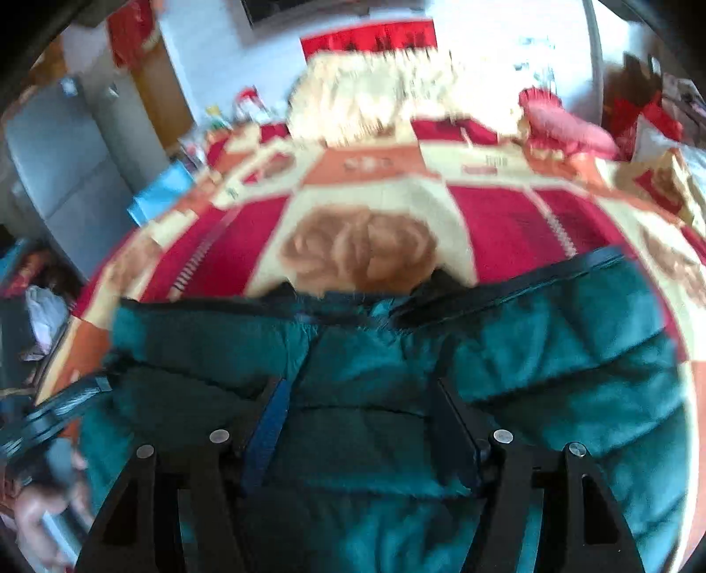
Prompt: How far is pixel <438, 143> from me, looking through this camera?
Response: 58.5 cm

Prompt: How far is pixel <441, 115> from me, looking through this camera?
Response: 60.1 cm

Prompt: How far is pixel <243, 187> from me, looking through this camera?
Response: 52.9 cm

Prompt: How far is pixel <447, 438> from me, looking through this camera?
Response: 9.0 cm

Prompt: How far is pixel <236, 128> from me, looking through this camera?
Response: 69.2 cm

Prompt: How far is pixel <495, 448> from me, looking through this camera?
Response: 6.7 cm

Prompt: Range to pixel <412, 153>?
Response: 56.8 cm

